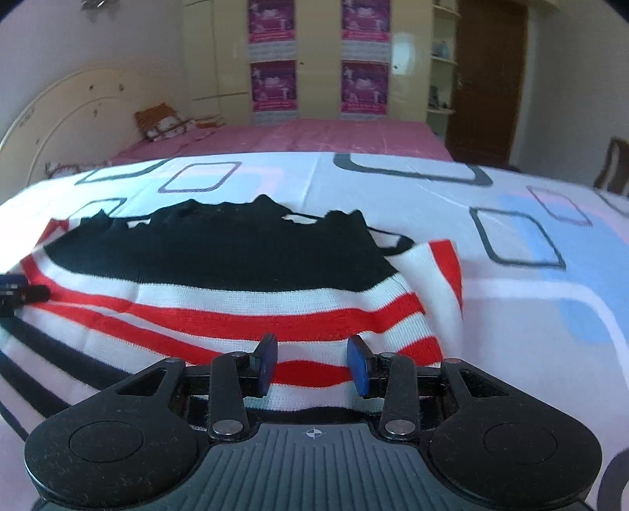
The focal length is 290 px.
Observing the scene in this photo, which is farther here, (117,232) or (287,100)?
(287,100)

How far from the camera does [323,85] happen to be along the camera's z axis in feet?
6.728

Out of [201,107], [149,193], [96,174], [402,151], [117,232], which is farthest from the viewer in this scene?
[201,107]

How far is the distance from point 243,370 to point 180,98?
265.9 cm

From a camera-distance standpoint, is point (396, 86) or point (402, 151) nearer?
point (402, 151)

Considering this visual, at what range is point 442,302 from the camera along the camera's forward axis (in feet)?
0.600

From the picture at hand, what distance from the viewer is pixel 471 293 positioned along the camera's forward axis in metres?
0.210

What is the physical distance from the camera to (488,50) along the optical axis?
1893 mm

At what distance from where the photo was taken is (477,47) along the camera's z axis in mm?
1904

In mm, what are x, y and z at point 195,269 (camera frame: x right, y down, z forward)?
(-92, -2, 213)

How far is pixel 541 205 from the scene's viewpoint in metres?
0.334

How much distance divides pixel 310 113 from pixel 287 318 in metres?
2.452

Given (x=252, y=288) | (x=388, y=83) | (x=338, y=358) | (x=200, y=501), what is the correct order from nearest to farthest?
1. (x=200, y=501)
2. (x=338, y=358)
3. (x=252, y=288)
4. (x=388, y=83)

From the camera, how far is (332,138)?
4.378 ft

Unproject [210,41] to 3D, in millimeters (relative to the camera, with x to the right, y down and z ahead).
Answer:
(-889, -1952, 1793)

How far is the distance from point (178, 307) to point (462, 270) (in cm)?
22.5

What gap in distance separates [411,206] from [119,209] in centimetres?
38.7

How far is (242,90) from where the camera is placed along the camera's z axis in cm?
211.4

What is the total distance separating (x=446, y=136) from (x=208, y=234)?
3.051m

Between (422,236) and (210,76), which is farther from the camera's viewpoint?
(210,76)

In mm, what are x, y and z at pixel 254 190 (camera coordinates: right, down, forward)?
(-75, -101, 351)

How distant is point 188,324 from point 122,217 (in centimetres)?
23.6

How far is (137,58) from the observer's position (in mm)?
1314
